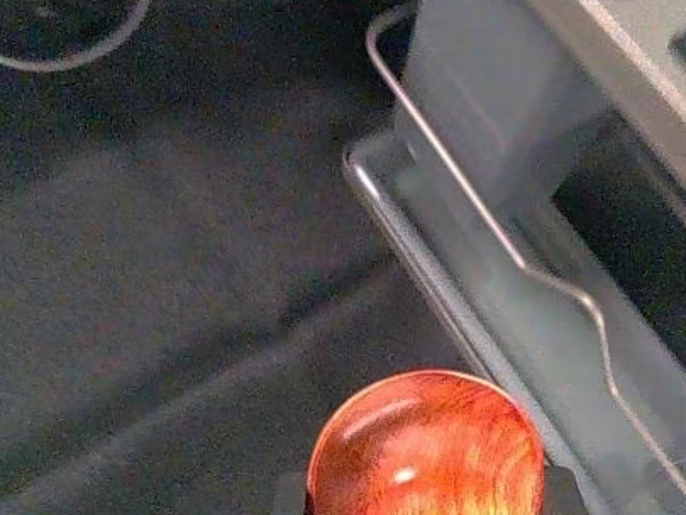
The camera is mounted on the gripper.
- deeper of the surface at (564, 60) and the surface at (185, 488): the surface at (185, 488)
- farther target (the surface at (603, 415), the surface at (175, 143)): the surface at (175, 143)
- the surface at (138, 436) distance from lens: 244 millimeters
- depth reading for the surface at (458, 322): 260 millimeters
